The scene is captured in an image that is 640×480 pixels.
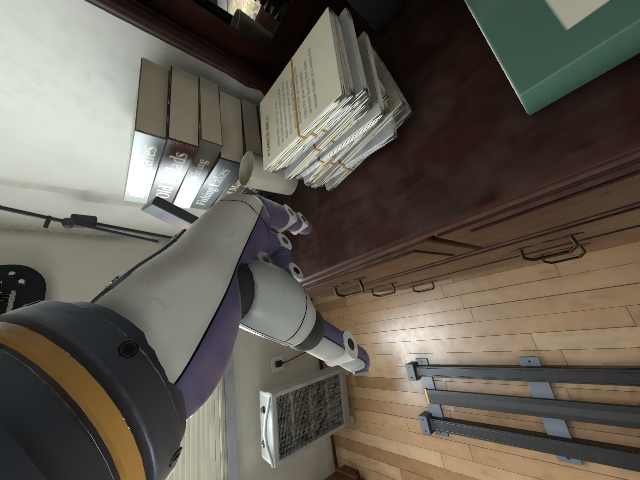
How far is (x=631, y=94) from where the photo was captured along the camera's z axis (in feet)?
0.591

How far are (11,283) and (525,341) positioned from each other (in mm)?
1884

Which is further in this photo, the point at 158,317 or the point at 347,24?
the point at 347,24

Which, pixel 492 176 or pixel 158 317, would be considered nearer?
pixel 158 317

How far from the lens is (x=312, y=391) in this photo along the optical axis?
136.9cm

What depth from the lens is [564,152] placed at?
20.5 cm

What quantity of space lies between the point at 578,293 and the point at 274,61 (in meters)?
1.112

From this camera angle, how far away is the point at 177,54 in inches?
19.67

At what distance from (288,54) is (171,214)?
1.249 ft

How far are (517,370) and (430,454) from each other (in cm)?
58.7

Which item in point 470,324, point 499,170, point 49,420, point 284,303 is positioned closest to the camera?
point 49,420

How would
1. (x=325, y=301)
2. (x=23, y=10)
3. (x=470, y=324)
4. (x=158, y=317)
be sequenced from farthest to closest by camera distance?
(x=325, y=301)
(x=470, y=324)
(x=23, y=10)
(x=158, y=317)

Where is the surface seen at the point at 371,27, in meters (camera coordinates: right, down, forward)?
(0.081, -0.335, 0.385)

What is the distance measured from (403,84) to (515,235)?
0.290 metres

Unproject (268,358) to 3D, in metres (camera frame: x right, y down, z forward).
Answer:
(-0.308, 0.708, 1.459)

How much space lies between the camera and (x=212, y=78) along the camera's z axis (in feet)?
1.827

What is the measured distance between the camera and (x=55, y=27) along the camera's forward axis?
0.429 m

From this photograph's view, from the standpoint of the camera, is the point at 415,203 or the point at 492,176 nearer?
the point at 492,176

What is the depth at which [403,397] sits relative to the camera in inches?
47.63

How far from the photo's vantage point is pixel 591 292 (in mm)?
770

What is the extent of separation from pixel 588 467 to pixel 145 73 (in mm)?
1541

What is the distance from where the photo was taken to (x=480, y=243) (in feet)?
1.386

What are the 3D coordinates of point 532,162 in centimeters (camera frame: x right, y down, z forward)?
(19.2, -7.0, 22.0)
